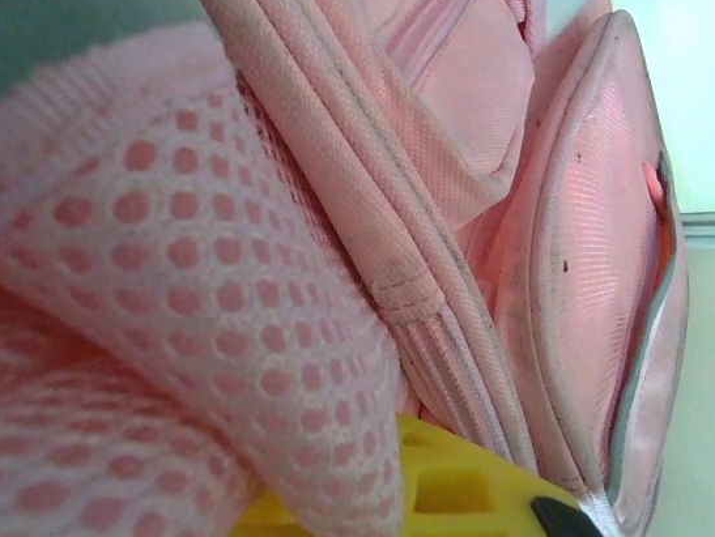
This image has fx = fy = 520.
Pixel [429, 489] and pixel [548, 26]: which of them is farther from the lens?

pixel [548, 26]

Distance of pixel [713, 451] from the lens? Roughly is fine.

63cm

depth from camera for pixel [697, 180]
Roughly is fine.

66cm

